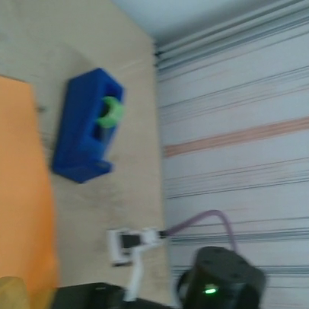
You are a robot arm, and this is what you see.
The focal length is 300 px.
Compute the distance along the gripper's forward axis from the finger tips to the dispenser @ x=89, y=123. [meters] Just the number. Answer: 0.317
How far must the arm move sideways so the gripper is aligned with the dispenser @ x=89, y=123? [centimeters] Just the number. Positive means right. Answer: -11.0
